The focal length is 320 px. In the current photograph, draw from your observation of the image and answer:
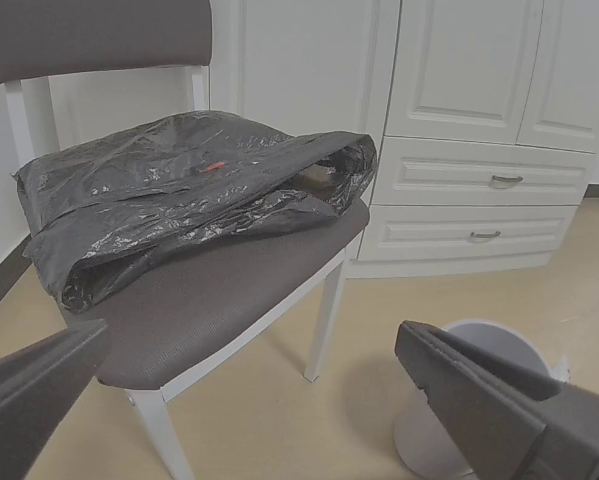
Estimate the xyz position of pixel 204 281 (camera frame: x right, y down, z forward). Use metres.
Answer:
(-0.083, 0.039, 0.276)

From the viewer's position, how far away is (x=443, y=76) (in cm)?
63.4

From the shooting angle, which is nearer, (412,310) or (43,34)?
(43,34)

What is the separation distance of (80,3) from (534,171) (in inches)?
44.84

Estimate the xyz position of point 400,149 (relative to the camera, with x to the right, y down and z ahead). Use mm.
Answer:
(247, -207, 732)

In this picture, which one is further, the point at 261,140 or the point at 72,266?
the point at 261,140

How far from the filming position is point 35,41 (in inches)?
10.86

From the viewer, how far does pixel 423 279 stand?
99.8 centimetres

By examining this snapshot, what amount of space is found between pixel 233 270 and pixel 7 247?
88.4 cm

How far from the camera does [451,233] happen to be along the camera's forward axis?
35.68 inches

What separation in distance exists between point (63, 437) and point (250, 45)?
2.866ft

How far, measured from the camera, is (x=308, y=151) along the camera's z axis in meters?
0.333

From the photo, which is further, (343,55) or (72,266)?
(343,55)

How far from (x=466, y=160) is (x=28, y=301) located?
124.3cm

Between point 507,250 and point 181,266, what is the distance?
106.2 cm

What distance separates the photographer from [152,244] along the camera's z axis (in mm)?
233

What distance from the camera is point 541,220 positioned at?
0.930 m

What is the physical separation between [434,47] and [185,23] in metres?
0.528

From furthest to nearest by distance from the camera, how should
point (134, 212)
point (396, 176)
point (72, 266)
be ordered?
point (396, 176) → point (134, 212) → point (72, 266)

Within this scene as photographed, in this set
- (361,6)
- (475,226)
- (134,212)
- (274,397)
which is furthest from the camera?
(475,226)

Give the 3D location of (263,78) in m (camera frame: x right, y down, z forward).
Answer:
(-0.070, -0.334, 0.599)

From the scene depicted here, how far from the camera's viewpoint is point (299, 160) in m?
0.313

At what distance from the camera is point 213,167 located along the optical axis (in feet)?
1.100
